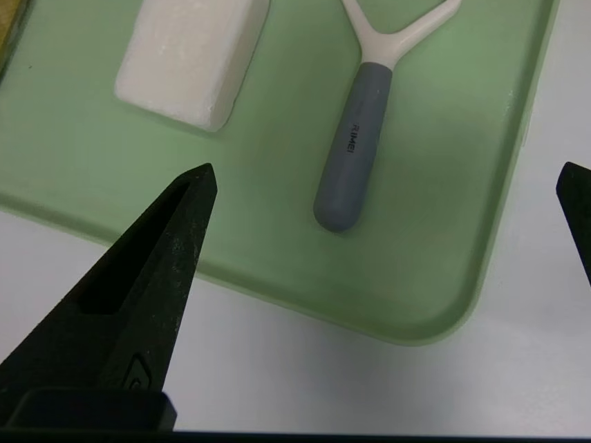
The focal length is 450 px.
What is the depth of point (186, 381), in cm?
24.3
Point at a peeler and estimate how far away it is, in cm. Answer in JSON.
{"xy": [338, 205], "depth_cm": 21.3}
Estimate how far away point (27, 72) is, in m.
0.275
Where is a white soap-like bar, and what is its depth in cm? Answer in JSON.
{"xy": [206, 3], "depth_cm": 22.7}
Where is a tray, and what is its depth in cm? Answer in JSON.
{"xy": [70, 157], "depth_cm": 26.5}
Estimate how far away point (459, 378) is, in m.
0.220
